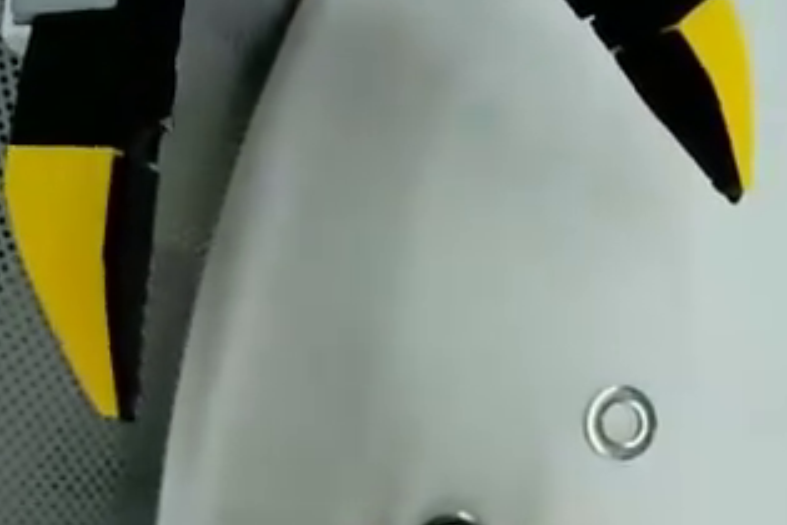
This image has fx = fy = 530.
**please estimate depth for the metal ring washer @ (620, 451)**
12.9 centimeters

